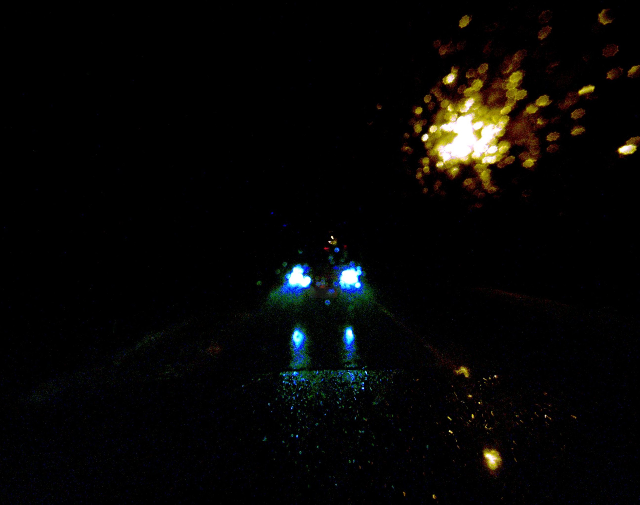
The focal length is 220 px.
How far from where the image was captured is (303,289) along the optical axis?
5954 mm

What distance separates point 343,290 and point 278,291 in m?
4.55

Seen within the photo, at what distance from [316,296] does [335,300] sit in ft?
1.67

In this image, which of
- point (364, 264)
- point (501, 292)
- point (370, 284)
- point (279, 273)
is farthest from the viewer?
point (364, 264)

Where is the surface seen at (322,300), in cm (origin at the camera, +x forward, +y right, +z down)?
(583, 3, 119)

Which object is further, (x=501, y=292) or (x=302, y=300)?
(x=501, y=292)

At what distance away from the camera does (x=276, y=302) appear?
7635mm

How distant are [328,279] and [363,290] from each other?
12.9ft

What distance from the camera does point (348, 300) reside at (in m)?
5.98

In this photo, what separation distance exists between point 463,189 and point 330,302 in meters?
10.2

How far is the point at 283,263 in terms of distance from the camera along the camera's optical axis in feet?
94.8

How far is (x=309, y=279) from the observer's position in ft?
19.8

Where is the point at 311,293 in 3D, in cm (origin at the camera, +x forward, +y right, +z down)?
(588, -25, 100)

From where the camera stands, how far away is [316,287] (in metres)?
5.94

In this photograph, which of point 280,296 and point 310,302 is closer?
point 310,302

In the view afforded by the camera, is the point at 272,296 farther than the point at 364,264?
No

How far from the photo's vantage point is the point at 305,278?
618 centimetres

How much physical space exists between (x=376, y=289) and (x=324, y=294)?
463cm

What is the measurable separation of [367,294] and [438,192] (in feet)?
28.8

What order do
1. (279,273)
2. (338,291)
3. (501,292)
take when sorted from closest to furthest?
(338,291)
(501,292)
(279,273)

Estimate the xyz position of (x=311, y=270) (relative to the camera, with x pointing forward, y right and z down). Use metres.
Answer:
(6.78, -0.30, 0.48)

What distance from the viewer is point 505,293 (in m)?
8.52

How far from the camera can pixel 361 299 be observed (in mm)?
7666
